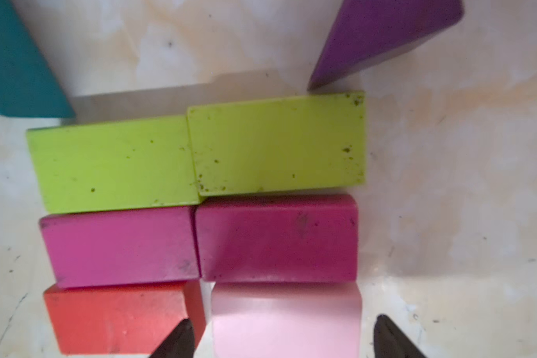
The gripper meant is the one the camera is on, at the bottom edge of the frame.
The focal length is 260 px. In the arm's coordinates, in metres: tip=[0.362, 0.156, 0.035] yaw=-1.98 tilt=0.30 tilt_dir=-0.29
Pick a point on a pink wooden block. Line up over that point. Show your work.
Pink wooden block: pixel (289, 238)
Where the gripper would land: (282, 319)
Offset right in the image ≈ 0.003 m
Offset up in the image ≈ 0.033 m
Image right, in the arm's axes = (cos(yaw), sin(yaw)) = (cos(-1.98), sin(-1.98)) = (-0.398, -0.917)
Image up, in the arm's axes = (-sin(yaw), cos(yaw)) = (0.917, -0.398)
Move = offset right × image right + offset up × image up = 0.003 × (-0.398, -0.917) + 0.033 × (0.917, -0.398) = (0.029, -0.016) m
Target = tip + move = (0.362, 0.156) + (0.029, -0.016) = (0.391, 0.140) m
Distance to move = √(0.029² + (-0.016)²) = 0.033 m
Lined up to begin with (within 0.02 m)? 0.033 ≥ 0.02, so no
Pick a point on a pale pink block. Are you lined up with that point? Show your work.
Pale pink block: pixel (274, 321)
Where the gripper would land: (282, 319)
Offset right in the image ≈ -0.003 m
Offset up in the image ≈ 0.000 m
Image right, in the arm's axes = (cos(yaw), sin(yaw)) = (cos(-1.98), sin(-1.98)) = (-0.398, -0.917)
Image up, in the arm's axes = (-sin(yaw), cos(yaw)) = (0.917, -0.398)
Move = offset right × image right + offset up × image up = -0.003 × (-0.398, -0.917) + 0.000 × (0.917, -0.398) = (0.001, 0.003) m
Target = tip + move = (0.362, 0.156) + (0.001, 0.003) = (0.363, 0.159) m
Distance to move = √(0.001² + 0.003²) = 0.003 m
Lined up (within 0.02 m)? 0.003 < 0.02, so yes
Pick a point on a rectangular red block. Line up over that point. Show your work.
Rectangular red block: pixel (118, 319)
Where the gripper would land: (282, 319)
Offset right in the image ≈ -0.069 m
Offset up in the image ≈ -0.003 m
Image right, in the arm's axes = (cos(yaw), sin(yaw)) = (cos(-1.98), sin(-1.98)) = (-0.398, -0.917)
Image up, in the arm's axes = (-sin(yaw), cos(yaw)) = (0.917, -0.398)
Move = offset right × image right + offset up × image up = -0.069 × (-0.398, -0.917) + (-0.003) × (0.917, -0.398) = (0.025, 0.064) m
Target = tip + move = (0.362, 0.156) + (0.025, 0.064) = (0.387, 0.220) m
Distance to move = √(0.025² + 0.064²) = 0.069 m
Lined up to begin with (within 0.02 m)? 0.069 ≥ 0.02, so no
